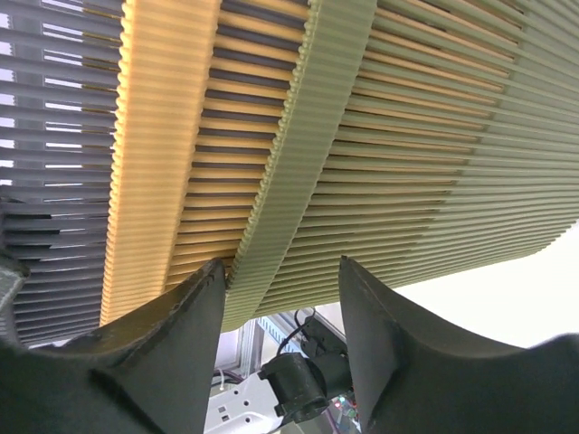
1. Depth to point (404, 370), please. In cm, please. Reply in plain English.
Looking through the camera, point (404, 370) is about 6.7 centimeters away.
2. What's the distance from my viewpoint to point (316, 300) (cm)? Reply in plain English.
Point (316, 300) appears at a camera distance of 18.0 centimeters.
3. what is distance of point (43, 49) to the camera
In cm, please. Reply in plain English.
Seen from the camera, point (43, 49) lies at a depth of 9.3 centimeters.
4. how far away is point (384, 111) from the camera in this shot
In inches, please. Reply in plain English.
Looking through the camera, point (384, 111) is about 5.3 inches away.
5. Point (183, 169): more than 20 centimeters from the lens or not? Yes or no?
no
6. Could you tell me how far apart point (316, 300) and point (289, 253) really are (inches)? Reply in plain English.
A straight line from point (316, 300) to point (289, 253) would be 1.6 inches long.
